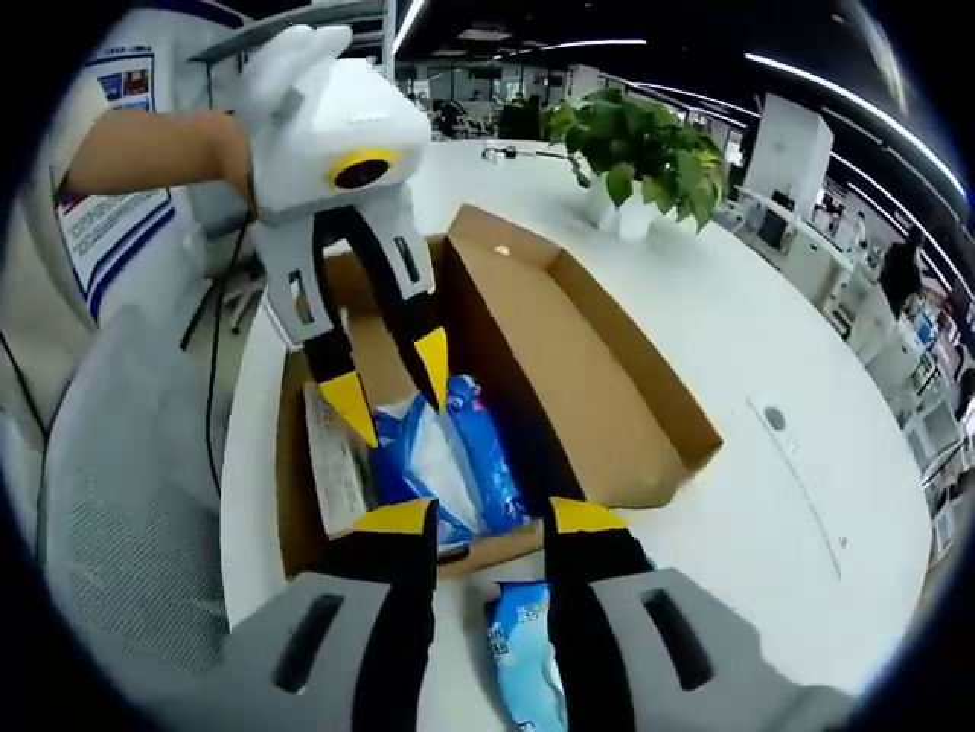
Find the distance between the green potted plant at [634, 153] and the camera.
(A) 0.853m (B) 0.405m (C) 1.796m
B

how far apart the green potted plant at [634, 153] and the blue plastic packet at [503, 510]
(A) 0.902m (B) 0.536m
B

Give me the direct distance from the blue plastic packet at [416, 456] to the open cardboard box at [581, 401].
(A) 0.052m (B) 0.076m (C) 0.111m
C

